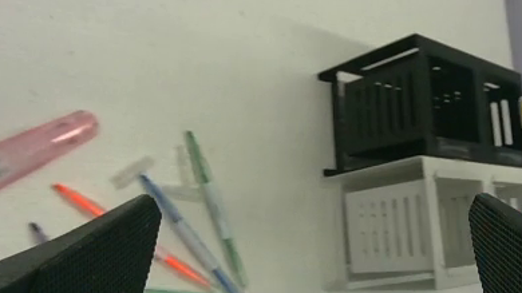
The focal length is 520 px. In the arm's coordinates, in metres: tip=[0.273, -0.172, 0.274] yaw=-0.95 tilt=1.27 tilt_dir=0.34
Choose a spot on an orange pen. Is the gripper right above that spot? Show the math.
Orange pen: at (76, 198)
Where the gripper would land: (46, 280)
Gap right in the picture ≈ 0.009 m
Gap up in the picture ≈ 0.055 m
Picture right, in the arm's axes = (cos(yaw), sin(yaw)) = (cos(-0.95), sin(-0.95)) = (0.582, -0.813)
Picture up, in the arm's axes = (-sin(yaw), cos(yaw)) = (0.813, 0.582)
Move = gap right × picture right + gap up × picture up = 0.009 × (0.582, -0.813) + 0.055 × (0.813, 0.582) = (0.050, 0.025) m
Target = tip + move = (0.273, -0.172) + (0.050, 0.025) = (0.323, -0.147) m
Length of the move = √(0.050² + 0.025²) = 0.056 m
Lined up (within 0.02 m)? 0.056 ≥ 0.02, so no
